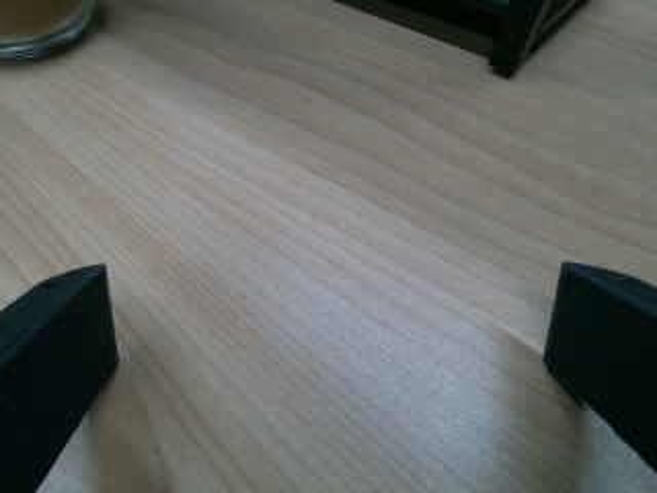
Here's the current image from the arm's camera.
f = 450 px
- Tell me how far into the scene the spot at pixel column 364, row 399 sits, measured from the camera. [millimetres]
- about 111 mm
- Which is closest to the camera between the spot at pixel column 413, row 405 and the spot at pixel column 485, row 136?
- the spot at pixel column 413, row 405
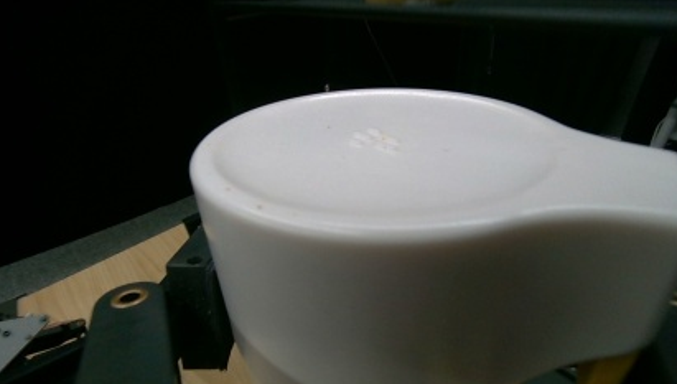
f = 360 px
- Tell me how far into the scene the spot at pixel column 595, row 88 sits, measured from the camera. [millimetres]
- about 1796 mm
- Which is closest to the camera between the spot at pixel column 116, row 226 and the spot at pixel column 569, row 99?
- the spot at pixel column 116, row 226
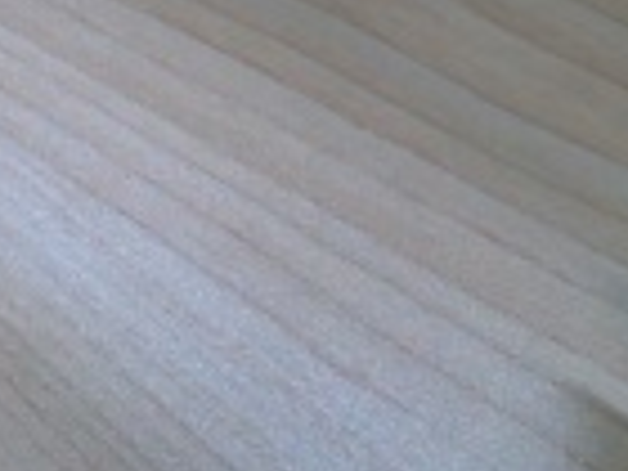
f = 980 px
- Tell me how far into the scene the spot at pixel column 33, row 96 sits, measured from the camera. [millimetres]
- about 144 mm
